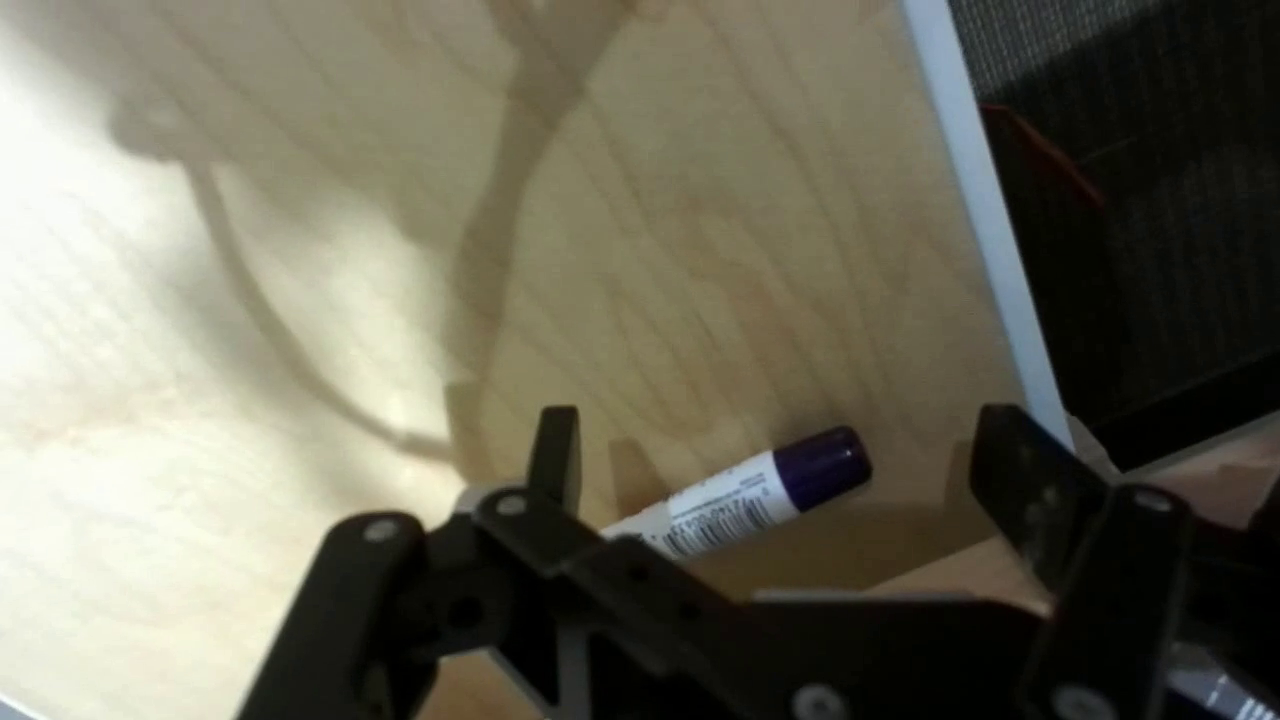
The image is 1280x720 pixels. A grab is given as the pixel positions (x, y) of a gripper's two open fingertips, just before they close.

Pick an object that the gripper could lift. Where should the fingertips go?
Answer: [[615, 532], [891, 418]]

